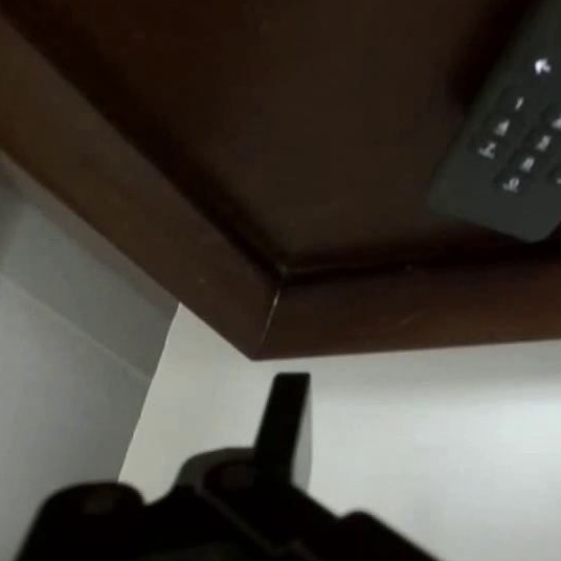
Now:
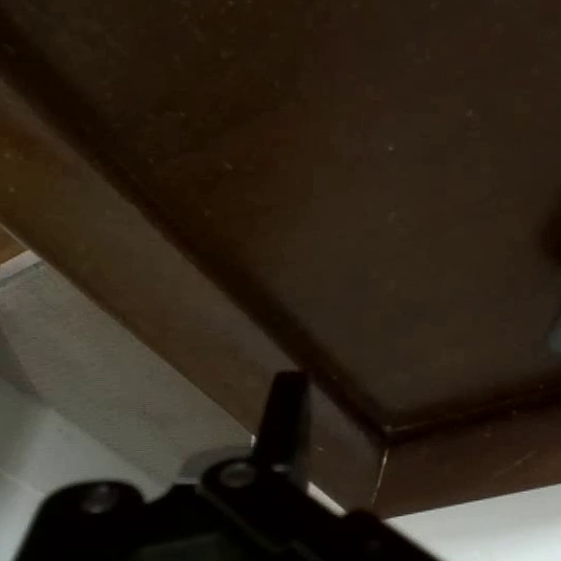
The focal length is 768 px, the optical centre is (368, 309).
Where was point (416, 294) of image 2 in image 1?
[297, 126]
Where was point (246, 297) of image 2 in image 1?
[113, 106]
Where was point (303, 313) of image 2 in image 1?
[177, 131]
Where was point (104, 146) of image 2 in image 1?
out of view
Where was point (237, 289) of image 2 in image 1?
[101, 95]
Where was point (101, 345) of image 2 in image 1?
hidden
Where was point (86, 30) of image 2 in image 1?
out of view
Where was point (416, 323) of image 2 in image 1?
[301, 159]
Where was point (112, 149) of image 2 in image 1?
out of view
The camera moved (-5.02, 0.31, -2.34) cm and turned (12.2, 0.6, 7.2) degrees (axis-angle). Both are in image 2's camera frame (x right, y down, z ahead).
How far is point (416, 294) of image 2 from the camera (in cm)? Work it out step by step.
In image 1: (297, 126)
Lens distortion: small
With the camera's turn undone = (297, 126) rotated by (-12.2, -0.6, -7.2) degrees = (279, 303)
Shift in x = 279 - 416 = -137 px
Pixels from centre = 279 - 368 = -89 px
Depth = (focal length · move right - pixels from centre · move ahead) / shift = (768 · (-5.02) - (-89) · (-2.34)) / (-137) = (-3855.36 - 208.26) / (-137) = -4063.62 / (-137) = 29.7 cm
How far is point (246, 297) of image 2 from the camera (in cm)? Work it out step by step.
In image 1: (113, 106)
Lens distortion: small
With the camera's turn undone = (113, 106) rotated by (-12.2, -0.6, -7.2) degrees = (99, 306)
Shift in x = 99 - 246 = -147 px
Pixels from centre = 99 - 368 = -269 px
Depth = (focal length · move right - pixels from centre · move ahead) / shift = (768 · (-5.02) - (-269) · (-2.34)) / (-147) = (-3855.36 - 629.46) / (-147) = -4484.82 / (-147) = 30.5 cm
